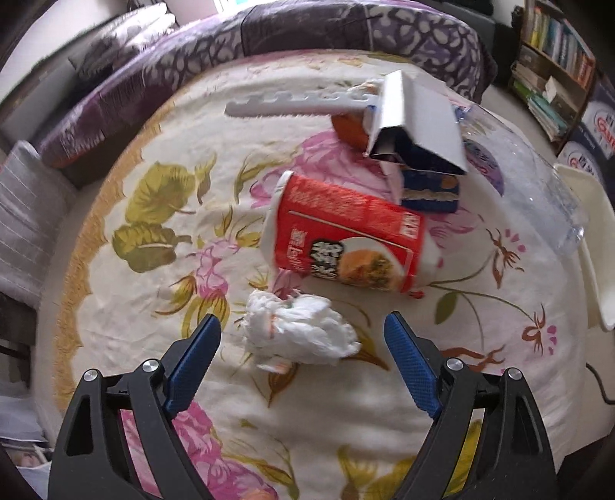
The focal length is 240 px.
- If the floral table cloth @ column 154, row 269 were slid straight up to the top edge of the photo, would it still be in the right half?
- no
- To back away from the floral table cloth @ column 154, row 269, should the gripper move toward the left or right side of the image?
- right
